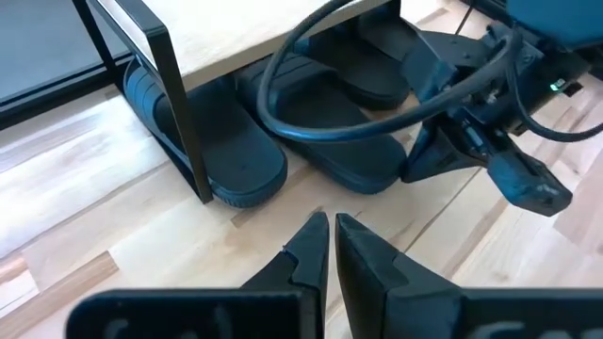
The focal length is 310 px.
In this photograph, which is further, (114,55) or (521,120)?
(114,55)

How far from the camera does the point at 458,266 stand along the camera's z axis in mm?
287

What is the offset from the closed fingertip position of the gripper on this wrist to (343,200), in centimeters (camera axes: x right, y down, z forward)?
(3.0, 1.0, 20.1)

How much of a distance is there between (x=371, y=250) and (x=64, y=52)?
1.485 ft

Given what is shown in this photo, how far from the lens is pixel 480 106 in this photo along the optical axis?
0.742 feet

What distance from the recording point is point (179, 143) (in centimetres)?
28.8

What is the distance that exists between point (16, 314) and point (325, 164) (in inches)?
10.90

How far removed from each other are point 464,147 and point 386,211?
0.101 meters

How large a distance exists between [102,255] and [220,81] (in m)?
0.204

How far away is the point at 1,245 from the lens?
0.841 feet

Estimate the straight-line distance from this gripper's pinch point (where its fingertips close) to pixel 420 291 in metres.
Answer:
0.055

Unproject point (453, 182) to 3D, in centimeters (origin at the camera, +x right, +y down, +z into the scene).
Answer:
(16.6, 1.1, 33.6)

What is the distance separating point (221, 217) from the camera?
28.8 cm

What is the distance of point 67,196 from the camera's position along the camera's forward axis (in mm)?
283

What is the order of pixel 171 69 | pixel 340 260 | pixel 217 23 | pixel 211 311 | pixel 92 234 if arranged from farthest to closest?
pixel 92 234 > pixel 217 23 > pixel 171 69 > pixel 340 260 > pixel 211 311

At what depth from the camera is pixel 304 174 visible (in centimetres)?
32.2

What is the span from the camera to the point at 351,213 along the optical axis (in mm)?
305

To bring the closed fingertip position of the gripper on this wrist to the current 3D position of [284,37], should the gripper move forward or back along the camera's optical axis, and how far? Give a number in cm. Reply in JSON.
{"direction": "forward", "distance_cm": 9.6}

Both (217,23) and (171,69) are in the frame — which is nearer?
(171,69)

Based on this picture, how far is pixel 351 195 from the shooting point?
1.033 feet

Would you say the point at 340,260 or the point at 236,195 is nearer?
the point at 340,260

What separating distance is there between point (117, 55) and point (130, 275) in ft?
0.842

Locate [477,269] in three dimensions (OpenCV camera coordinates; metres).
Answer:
(0.164, 0.093, 0.287)

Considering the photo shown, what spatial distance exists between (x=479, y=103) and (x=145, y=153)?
0.310 m

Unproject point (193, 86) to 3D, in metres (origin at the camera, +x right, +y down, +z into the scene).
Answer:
(-0.066, -0.052, 0.183)

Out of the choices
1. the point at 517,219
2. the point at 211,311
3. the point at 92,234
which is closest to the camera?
the point at 211,311

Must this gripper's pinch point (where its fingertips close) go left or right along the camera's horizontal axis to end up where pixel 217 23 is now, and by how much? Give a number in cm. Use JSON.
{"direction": "left", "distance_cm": 6.8}
